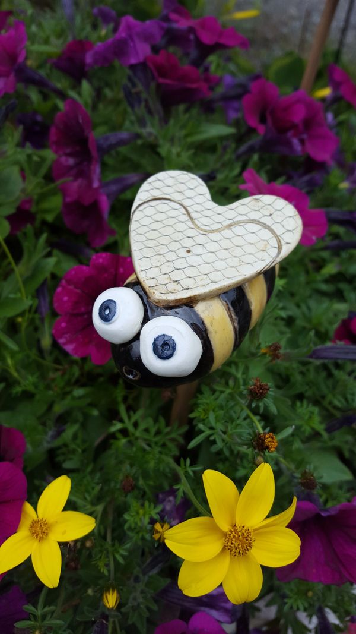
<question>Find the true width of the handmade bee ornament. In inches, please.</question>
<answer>The real-world width of the handmade bee ornament is close to 1.6 in.</answer>
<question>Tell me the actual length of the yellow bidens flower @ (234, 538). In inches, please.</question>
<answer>Measured end to end, the yellow bidens flower @ (234, 538) is approximately 1.6 in.</answer>
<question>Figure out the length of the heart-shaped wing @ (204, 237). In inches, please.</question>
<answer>Taking its longest dimension, the heart-shaped wing @ (204, 237) measures about 1.9 in.</answer>
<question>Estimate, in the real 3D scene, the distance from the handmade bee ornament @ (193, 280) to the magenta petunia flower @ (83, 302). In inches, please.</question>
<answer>The actual distance between the handmade bee ornament @ (193, 280) and the magenta petunia flower @ (83, 302) is close to 2.4 in.</answer>
